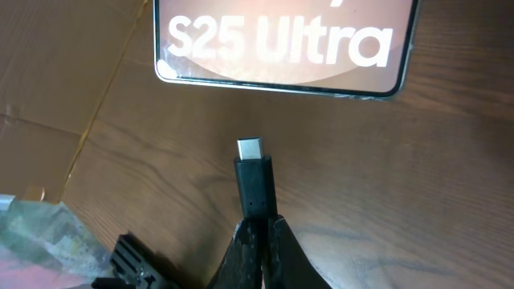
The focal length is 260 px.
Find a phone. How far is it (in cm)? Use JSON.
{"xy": [327, 47], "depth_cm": 7.3}
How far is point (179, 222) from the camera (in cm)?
49.5
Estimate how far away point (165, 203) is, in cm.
53.1
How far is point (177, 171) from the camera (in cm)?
53.7
